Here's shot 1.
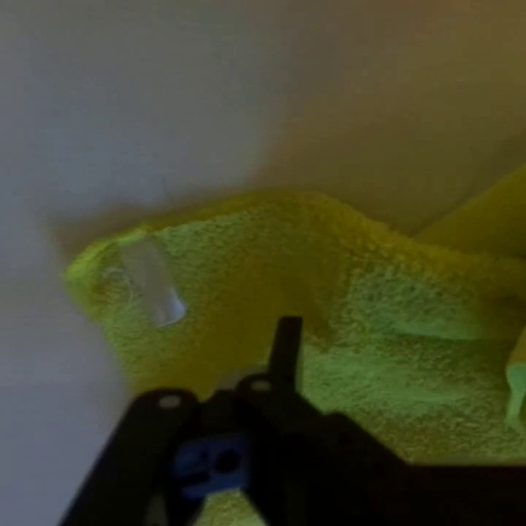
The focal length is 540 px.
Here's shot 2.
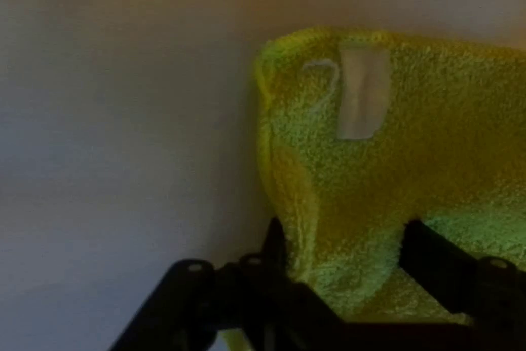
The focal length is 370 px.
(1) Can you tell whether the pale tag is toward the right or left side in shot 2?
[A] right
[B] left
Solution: [A]
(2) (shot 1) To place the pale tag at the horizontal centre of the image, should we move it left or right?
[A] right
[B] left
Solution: [A]
